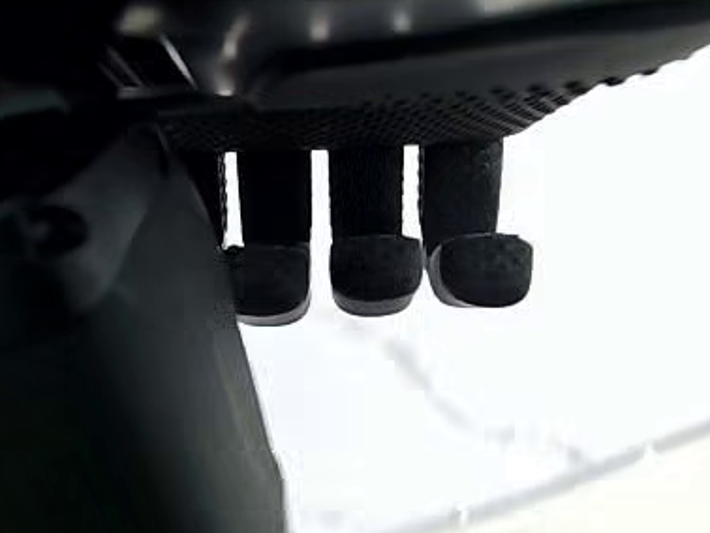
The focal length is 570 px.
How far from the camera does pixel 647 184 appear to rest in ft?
1.468

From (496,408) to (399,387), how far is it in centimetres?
6.8

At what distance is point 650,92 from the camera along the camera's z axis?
0.475 m

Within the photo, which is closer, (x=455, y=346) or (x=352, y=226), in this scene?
(x=352, y=226)

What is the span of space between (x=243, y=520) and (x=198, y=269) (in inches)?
1.17

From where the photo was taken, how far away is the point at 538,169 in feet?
1.491

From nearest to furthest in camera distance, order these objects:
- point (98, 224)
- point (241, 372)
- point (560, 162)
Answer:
point (98, 224), point (241, 372), point (560, 162)

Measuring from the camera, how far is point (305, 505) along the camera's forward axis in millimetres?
371

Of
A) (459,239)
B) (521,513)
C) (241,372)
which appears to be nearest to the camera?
(241,372)

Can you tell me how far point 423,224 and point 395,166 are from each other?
0.051 ft

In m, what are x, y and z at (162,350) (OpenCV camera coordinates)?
(-0.019, 0.008, 0.054)

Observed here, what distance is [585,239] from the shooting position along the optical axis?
1.424 ft

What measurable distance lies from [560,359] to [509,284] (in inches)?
12.27

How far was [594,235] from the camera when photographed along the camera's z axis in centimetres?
43.5

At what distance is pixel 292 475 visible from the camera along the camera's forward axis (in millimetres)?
378

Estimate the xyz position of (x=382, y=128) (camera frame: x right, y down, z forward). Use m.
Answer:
(0.004, -0.020, 0.084)

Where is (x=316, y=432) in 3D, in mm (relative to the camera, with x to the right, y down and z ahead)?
(-27, 117, 388)

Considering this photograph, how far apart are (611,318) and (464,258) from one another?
33.5 centimetres

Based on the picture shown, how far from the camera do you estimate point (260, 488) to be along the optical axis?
6.8cm

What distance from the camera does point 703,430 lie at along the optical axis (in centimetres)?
38.5

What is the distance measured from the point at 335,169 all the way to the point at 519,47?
0.079m

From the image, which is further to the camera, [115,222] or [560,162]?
[560,162]
